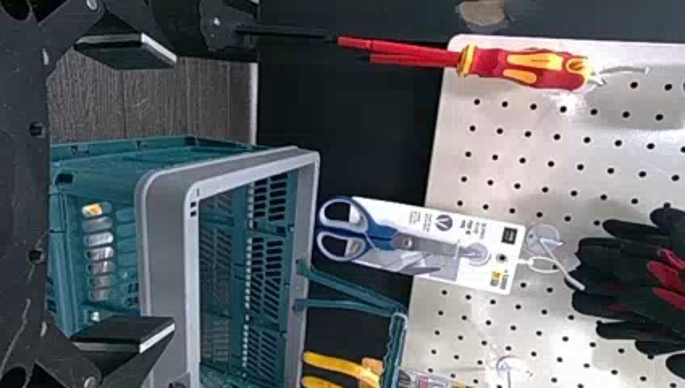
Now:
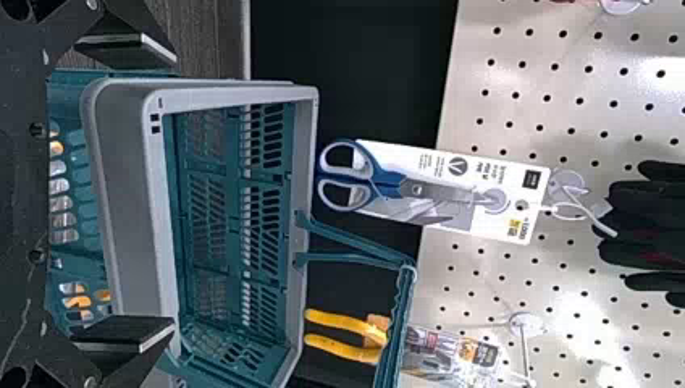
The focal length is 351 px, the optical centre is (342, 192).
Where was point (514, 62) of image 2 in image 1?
[493, 128]
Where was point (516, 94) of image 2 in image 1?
[495, 156]
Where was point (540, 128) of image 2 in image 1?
[517, 186]
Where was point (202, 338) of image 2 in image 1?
[204, 381]
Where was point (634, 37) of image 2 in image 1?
[593, 112]
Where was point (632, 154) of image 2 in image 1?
[599, 211]
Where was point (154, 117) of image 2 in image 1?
[193, 204]
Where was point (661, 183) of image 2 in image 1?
[623, 241]
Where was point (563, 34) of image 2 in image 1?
[533, 107]
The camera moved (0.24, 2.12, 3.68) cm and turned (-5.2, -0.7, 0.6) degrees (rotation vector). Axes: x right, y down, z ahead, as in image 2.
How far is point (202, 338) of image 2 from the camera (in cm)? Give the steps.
Same point in image 1: (204, 381)
Lens distortion: small
Without the rotation = (204, 381) rotated by (5.2, 0.7, -0.6) degrees = (216, 342)
Parallax in x = 216 - 202 = 14 px
Pixels from centre = 216 - 342 = -126 px
Depth = (focal length * move right - pixels from centre * move ahead) / parallax = (351 * 0.24 - (-126) * 3.68) / 14 = (84.24 - (-463.68)) / 14 = 547.92 / 14 = 39.1 cm
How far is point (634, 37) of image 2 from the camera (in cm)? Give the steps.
Same point in image 1: (593, 112)
Lens distortion: small
Without the rotation = (593, 112) rotated by (5.2, 0.7, -0.6) degrees = (605, 74)
Parallax in y = 74 - 37 = 37 px
Pixels from centre = 74 - 192 = -118 px
Depth = (focal length * move down - pixels from centre * move ahead) / parallax = (351 * 2.12 - (-118) * 3.68) / 37 = (744.12 - (-434.24)) / 37 = 1178.36 / 37 = 31.8 cm
